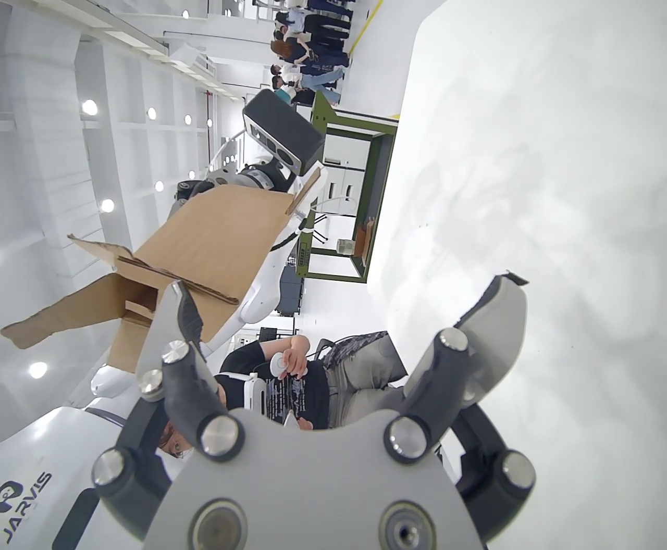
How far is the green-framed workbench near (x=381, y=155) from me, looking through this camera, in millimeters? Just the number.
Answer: 1165
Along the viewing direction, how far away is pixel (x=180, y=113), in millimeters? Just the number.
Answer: 5408
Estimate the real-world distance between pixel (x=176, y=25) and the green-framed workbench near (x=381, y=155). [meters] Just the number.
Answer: 5.753
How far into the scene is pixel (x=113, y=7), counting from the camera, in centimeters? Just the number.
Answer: 346.5
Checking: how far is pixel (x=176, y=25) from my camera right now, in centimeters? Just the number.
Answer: 424.6
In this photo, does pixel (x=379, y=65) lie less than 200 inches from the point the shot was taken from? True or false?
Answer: true
